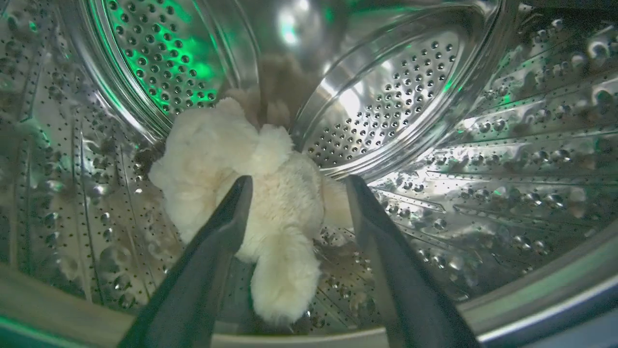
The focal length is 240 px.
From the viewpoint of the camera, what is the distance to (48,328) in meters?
0.092

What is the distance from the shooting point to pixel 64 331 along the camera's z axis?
0.096 metres
